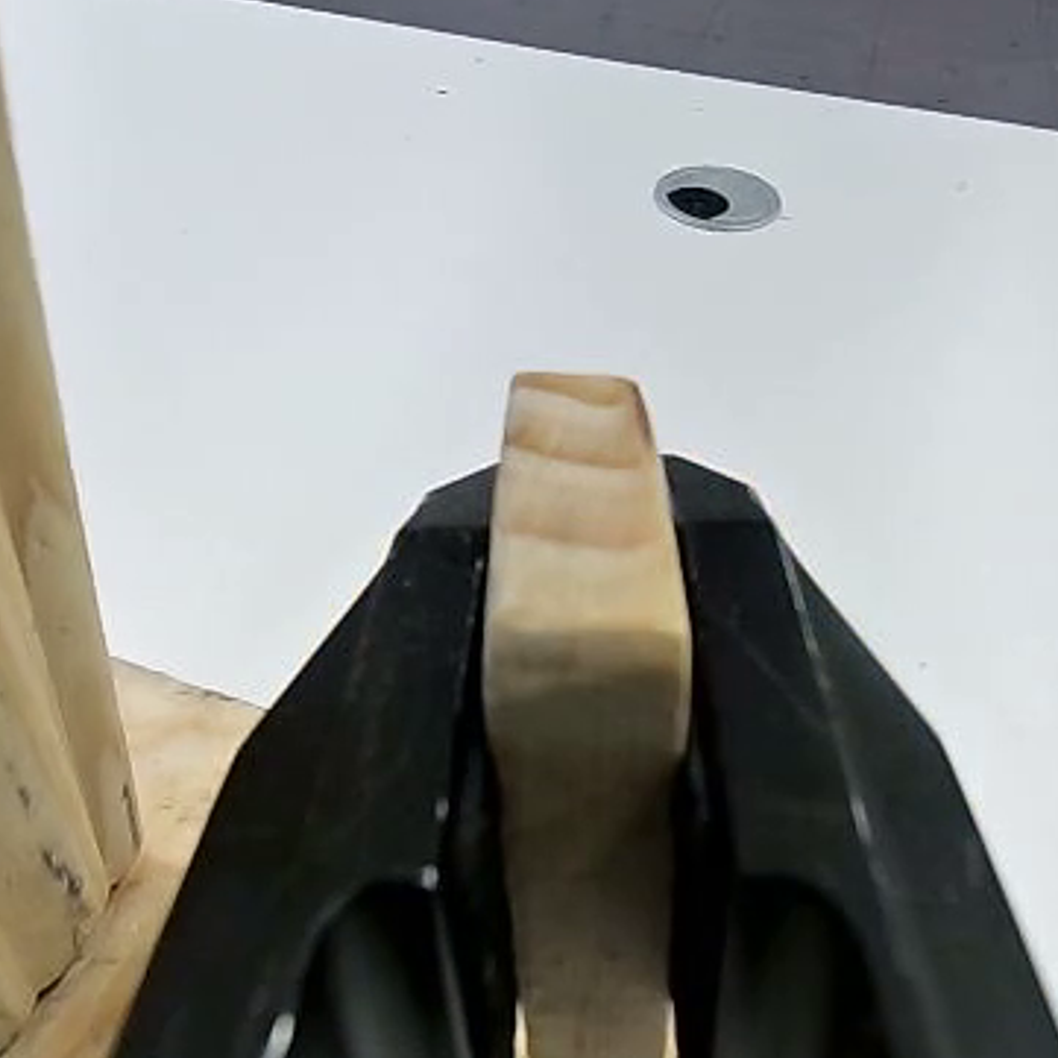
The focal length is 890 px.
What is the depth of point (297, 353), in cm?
31.6
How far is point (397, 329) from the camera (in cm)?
32.9
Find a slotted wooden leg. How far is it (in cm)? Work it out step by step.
Location: (587, 608)
Endpoints: (487, 726), (687, 726)
Apparent size = 687 - 487 = 200 px
Actual size ~ 1.3 cm
Distance = focal length * actual size / apparent size = 890 * 1.3 / 200 = 5.8 cm
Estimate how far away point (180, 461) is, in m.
0.276
